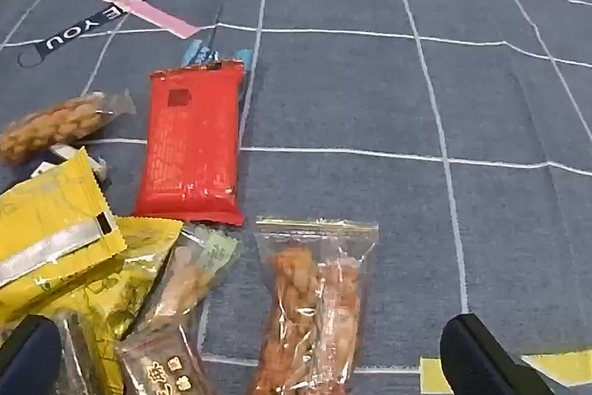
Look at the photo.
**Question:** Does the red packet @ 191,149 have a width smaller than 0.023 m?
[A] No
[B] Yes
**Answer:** [A]

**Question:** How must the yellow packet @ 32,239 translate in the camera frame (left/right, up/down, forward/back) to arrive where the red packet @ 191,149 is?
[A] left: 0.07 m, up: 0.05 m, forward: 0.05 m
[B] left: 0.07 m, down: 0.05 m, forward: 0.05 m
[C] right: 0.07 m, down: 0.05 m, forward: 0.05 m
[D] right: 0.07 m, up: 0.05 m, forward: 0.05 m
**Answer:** [D]

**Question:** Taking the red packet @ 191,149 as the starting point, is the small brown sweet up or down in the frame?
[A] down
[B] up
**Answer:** [A]

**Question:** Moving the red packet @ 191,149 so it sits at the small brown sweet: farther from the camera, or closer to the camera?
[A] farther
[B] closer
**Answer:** [B]

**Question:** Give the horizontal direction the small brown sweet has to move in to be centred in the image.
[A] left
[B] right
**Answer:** [B]

